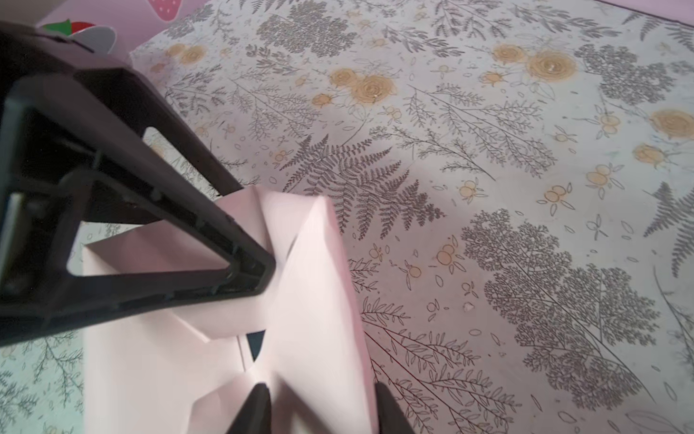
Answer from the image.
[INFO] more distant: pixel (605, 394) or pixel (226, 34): Pixel (226, 34).
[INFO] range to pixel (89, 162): 7.1 cm.
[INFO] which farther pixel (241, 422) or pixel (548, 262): Pixel (548, 262).
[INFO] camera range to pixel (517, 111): 31.0 cm.
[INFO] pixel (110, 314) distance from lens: 8.9 cm.
